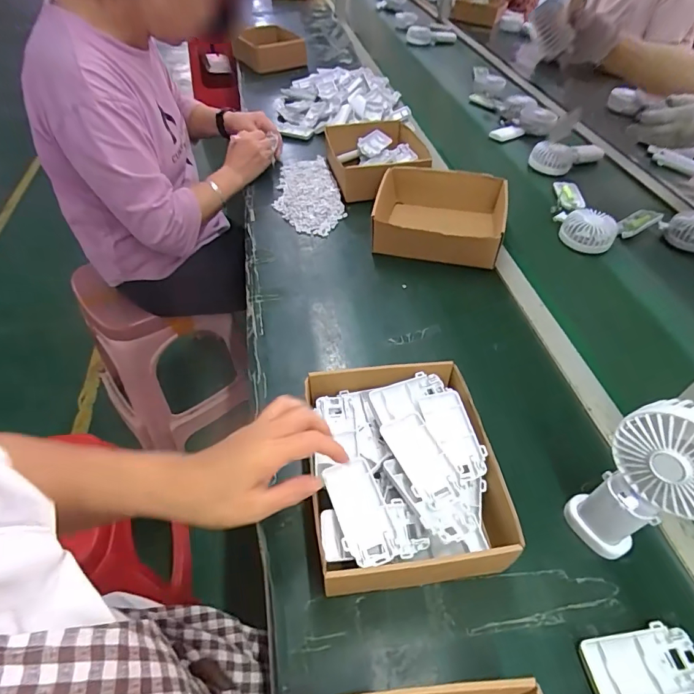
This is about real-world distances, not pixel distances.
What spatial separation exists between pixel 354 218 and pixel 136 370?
658 mm

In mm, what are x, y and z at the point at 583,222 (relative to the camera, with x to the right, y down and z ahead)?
(404, -212, 739)

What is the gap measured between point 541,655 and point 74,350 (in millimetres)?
1670

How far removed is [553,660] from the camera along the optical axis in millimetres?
371

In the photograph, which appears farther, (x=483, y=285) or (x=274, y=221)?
(x=274, y=221)

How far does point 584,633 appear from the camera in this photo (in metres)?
0.38

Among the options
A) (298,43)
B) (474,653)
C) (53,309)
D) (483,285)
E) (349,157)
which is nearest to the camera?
(474,653)

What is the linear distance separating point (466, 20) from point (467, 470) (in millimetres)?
2007

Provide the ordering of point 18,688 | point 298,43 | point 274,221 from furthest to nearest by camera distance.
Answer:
point 298,43, point 274,221, point 18,688

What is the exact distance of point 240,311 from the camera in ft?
3.36

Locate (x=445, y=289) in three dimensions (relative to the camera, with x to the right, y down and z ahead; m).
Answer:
(0.153, -0.090, 0.673)

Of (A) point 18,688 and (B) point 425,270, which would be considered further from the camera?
(B) point 425,270

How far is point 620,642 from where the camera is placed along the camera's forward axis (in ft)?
1.22

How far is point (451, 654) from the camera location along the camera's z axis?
37.4cm

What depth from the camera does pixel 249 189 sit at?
840 mm

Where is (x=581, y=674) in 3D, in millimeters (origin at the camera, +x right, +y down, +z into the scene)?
(197, 274, 363)

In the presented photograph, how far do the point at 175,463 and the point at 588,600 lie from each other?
1.286 feet

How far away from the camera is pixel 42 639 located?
0.21 meters

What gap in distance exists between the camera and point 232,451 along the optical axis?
0.35m

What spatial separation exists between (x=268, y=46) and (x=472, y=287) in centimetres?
104.3

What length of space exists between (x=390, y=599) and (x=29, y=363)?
1654mm

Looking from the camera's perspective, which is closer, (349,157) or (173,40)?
(173,40)

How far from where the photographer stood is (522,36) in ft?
5.37
